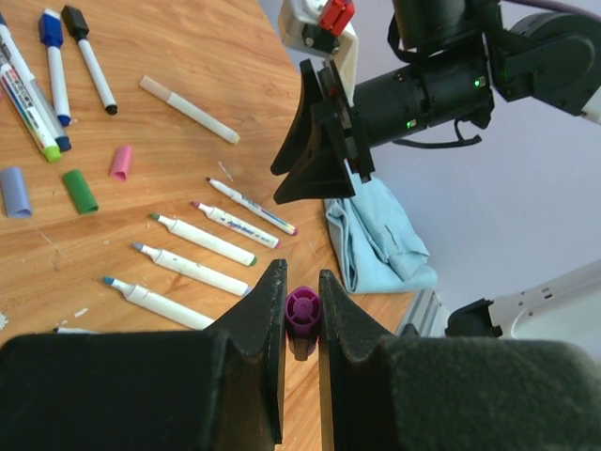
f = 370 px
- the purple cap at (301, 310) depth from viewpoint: 4.5 in
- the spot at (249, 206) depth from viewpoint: 15.7 in
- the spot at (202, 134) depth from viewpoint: 15.9 in
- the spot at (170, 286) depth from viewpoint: 11.2 in
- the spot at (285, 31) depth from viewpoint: 9.7 in
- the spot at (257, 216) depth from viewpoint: 16.4 in
